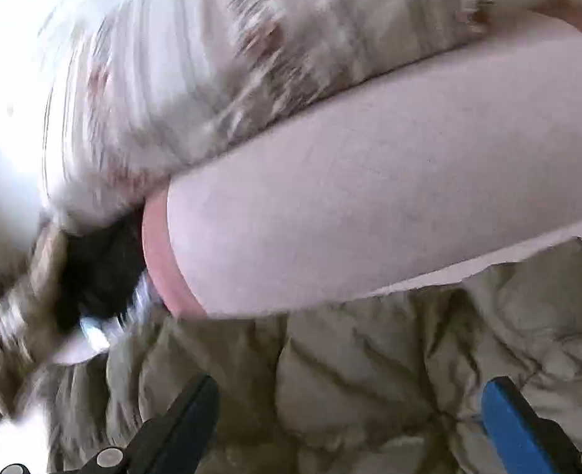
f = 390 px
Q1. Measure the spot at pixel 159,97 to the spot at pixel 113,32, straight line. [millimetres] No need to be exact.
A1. Roughly 228 mm

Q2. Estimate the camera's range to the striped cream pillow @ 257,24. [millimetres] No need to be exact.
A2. Roughly 411 mm

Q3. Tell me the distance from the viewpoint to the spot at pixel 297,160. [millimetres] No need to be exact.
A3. Roughly 472 mm

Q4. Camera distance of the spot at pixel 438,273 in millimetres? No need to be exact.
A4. Roughly 420 mm

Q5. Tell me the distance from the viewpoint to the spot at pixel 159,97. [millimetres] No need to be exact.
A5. Roughly 480 mm

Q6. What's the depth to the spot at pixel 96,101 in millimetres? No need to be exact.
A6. Roughly 536 mm

